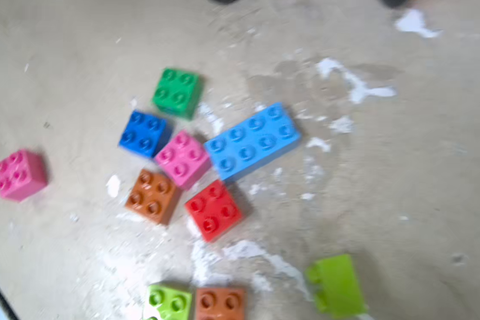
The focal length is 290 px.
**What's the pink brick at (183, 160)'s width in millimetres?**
35 mm.

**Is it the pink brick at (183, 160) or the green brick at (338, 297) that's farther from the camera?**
The pink brick.

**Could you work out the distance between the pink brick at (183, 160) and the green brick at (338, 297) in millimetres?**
133 mm.

